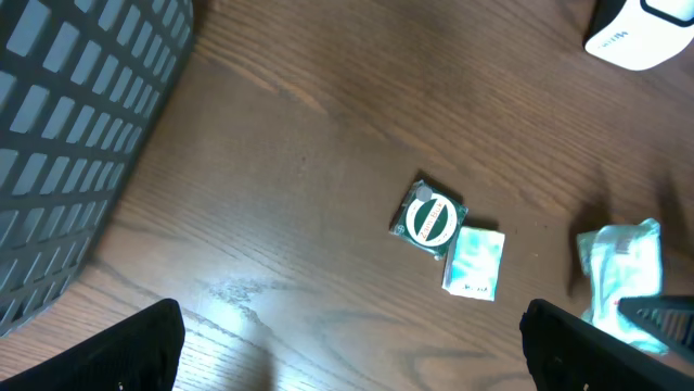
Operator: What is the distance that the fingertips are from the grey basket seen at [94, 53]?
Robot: 0.229 m.
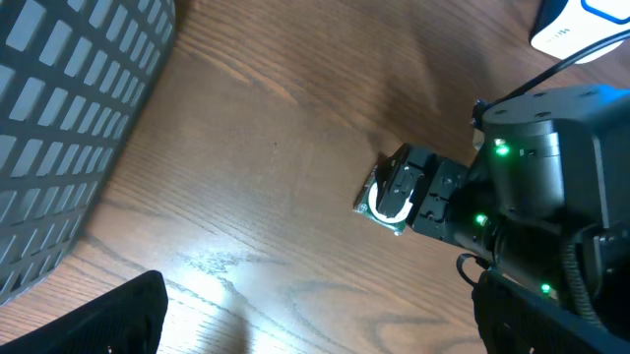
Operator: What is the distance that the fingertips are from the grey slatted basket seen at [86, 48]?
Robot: 0.226 m.
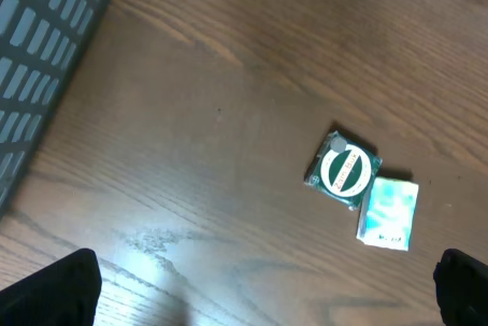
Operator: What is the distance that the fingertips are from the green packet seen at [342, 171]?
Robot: 0.294 m.
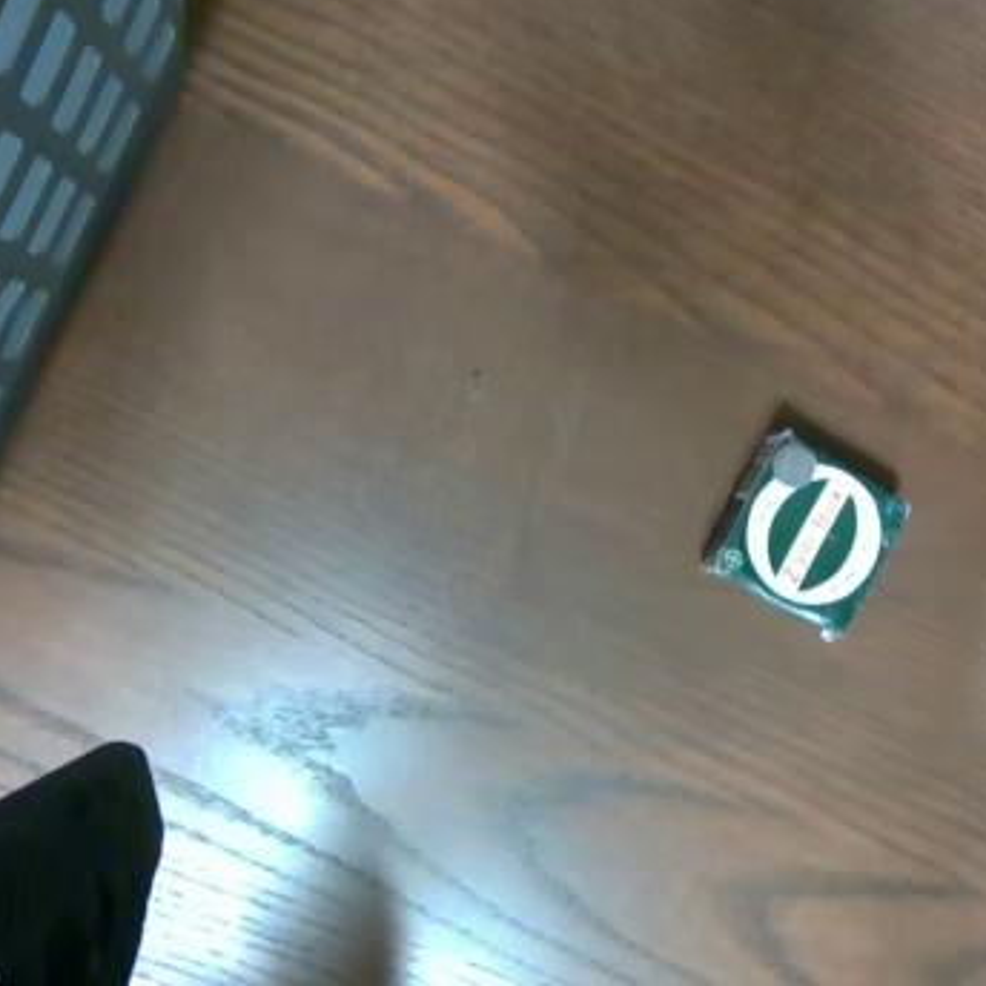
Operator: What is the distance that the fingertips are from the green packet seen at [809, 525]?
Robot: 0.295 m.
